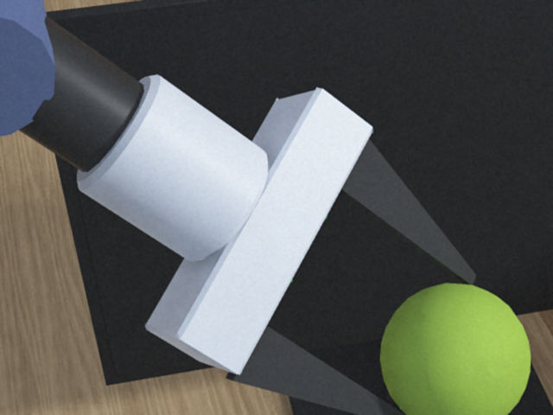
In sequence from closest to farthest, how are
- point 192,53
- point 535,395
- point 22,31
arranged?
point 22,31, point 192,53, point 535,395

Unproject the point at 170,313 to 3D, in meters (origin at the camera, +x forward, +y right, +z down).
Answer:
(0.448, -0.048, 0.048)

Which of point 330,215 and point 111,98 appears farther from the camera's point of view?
point 330,215

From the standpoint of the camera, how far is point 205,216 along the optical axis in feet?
1.405

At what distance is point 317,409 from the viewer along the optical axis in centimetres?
85.8

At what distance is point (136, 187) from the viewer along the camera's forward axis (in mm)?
419

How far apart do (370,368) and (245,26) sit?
1.419ft

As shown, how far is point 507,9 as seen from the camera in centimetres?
57.3

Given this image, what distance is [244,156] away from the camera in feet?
1.434

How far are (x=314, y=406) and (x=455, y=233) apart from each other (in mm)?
241

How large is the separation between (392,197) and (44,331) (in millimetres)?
534

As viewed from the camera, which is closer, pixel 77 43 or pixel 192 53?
pixel 77 43

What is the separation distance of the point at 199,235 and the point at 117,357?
311 mm

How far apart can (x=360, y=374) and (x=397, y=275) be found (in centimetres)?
19.4

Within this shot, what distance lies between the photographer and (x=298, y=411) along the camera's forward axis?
85.7 cm

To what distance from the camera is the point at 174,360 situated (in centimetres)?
73.3

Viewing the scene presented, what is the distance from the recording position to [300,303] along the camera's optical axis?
717 mm

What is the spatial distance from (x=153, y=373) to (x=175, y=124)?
36.0cm

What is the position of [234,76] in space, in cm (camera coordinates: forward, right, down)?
(56.7, -2.4, -7.4)

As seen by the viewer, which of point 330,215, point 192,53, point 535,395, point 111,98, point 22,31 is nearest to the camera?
point 22,31

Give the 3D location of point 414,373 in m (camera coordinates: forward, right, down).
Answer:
(0.481, 0.066, 0.080)

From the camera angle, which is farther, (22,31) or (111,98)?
(111,98)

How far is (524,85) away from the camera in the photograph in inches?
24.25
